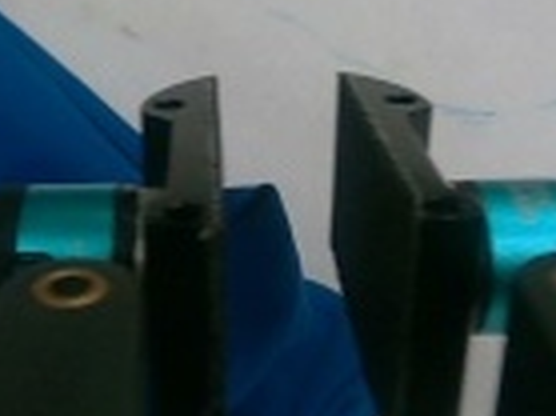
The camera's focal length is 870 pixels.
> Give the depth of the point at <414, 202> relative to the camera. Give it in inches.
Depth: 3.3 in.
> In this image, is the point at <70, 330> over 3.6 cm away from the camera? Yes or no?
Yes.
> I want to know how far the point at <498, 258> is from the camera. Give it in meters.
I'd estimate 0.084 m.
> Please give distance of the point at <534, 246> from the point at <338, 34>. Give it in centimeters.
Looks like 11.3 cm.
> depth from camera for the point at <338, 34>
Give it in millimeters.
Estimated at 188 mm.
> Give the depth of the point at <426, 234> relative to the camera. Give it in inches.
Maybe 3.3 in.
